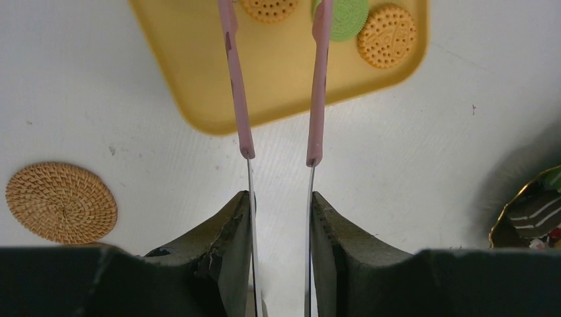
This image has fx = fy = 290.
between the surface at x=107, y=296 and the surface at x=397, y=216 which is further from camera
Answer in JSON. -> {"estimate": "surface at x=397, y=216"}
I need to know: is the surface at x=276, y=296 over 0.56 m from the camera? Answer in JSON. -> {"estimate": false}
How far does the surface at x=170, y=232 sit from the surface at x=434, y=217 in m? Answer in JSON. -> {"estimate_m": 0.324}
